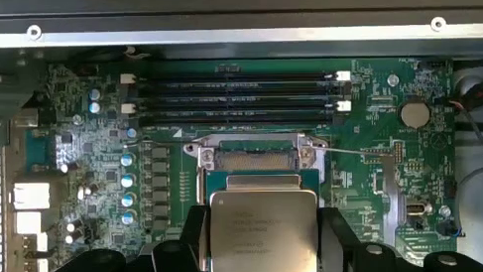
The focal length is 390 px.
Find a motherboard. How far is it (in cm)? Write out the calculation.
Position in the image: (146, 137)
Edges: (26, 168), (452, 168)
Size in pixels = 452 − 26 = 426 px
Physical size ≈ 30.6 cm
Distance from the camera = focal length × physical size ÷ size in pixels = 390 × 30.6 ÷ 426 = 28.0 cm
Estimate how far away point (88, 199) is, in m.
0.286
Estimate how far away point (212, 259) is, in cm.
13.7
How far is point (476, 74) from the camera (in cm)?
29.7
